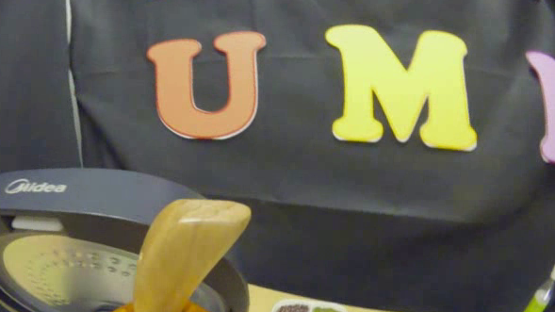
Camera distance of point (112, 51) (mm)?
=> ~736mm.
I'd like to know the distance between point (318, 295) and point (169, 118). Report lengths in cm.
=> ~66.0cm.
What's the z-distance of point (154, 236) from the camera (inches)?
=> ~3.5in.
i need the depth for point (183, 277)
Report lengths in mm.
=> ~92mm.
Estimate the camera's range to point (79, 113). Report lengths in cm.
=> ~74.7cm.
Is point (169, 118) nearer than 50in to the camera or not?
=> Yes.
